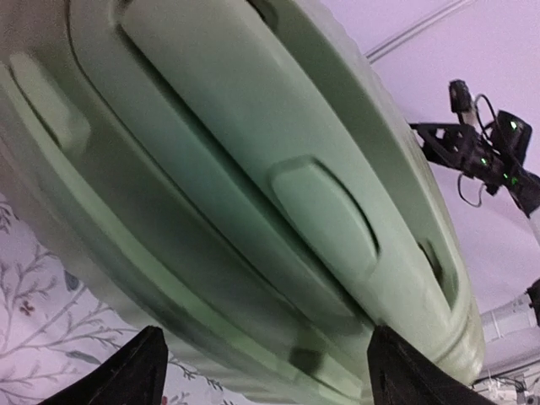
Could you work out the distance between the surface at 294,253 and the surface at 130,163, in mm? 57 mm
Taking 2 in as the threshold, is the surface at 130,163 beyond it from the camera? Yes.
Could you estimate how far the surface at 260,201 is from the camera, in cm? I'd say 7.9 cm.
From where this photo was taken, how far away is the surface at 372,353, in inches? 3.6 in.
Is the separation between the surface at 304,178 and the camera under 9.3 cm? Yes.
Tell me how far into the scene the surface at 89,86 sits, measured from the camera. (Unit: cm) It's 7.1 cm away.
